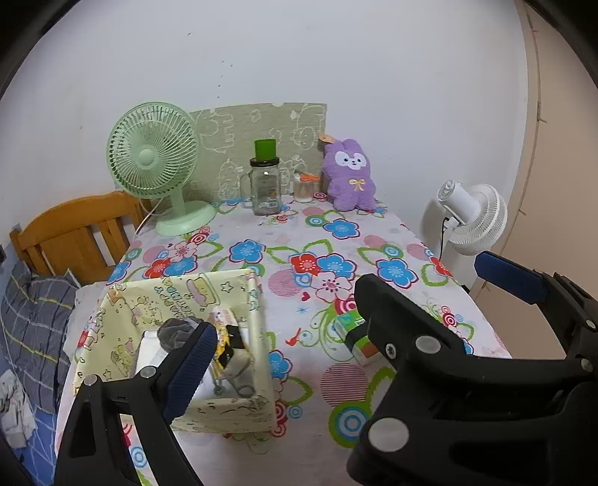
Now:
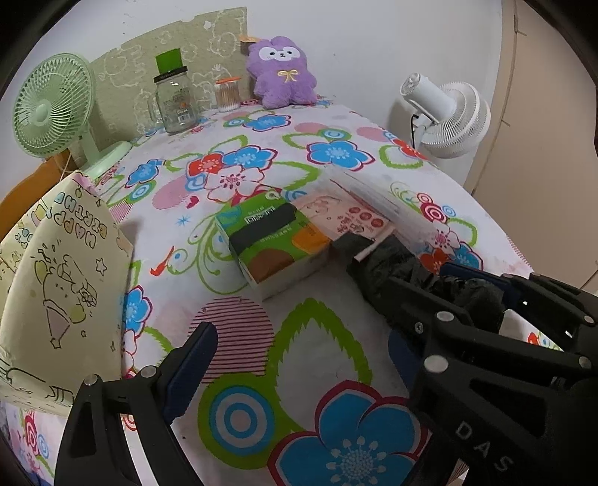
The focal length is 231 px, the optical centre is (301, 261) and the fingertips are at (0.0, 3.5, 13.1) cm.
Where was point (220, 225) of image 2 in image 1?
[339, 323]
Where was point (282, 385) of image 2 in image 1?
[373, 406]
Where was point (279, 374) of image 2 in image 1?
[371, 400]
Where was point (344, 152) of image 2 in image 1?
[400, 271]
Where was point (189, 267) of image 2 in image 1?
[315, 343]
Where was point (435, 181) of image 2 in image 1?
[454, 295]
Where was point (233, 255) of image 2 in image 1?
[347, 341]
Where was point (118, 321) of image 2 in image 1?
[270, 371]
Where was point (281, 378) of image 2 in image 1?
[372, 403]
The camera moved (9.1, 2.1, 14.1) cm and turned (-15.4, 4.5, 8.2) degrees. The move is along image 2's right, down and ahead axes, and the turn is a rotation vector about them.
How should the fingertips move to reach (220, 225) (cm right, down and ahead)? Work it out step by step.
Same point in image 1: (339, 323)
Lens distortion: too large to triangulate
Depth ≈ 15.7 cm
Right of the camera ≈ -5.8 cm
Down from the camera ≈ -2.6 cm
From the fingertips = (right, down, depth) - fingertips = (-5.8, -2.6, 15.7) - (0.0, 3.5, 13.1) = (-5.8, -6.1, 2.6) cm
Between the fingers? no
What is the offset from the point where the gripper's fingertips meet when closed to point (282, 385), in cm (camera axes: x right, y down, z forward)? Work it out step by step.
Same point in image 1: (373, 406)
Lens distortion: too large to triangulate
Depth ≈ 11.2 cm
Right of the camera ≈ -1.0 cm
Down from the camera ≈ 6.8 cm
From the fingertips = (right, down, depth) - fingertips = (-1.0, 6.8, 11.2) - (0.0, 3.5, 13.1) = (-1.0, 3.3, -1.9) cm
Between the fingers? no
